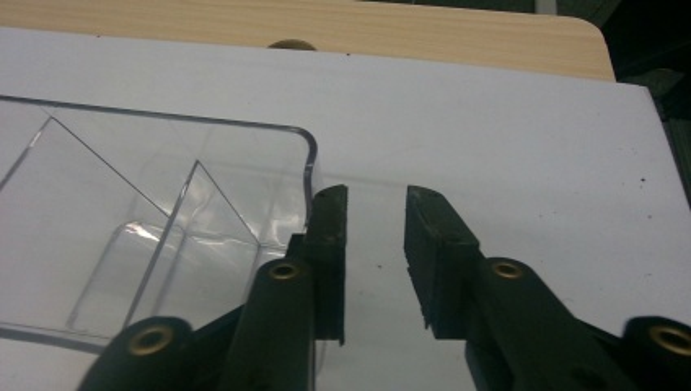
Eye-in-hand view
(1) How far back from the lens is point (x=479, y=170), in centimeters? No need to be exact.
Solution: The depth is 21cm.
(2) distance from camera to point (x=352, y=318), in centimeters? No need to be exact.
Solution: Depth: 17cm.
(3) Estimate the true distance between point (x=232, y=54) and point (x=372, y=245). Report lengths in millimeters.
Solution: Roughly 183mm.
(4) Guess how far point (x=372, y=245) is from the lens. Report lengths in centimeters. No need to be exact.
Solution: About 19cm from the camera.
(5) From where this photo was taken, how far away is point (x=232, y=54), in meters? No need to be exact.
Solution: Close to 0.27m.
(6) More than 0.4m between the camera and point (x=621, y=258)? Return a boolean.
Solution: false
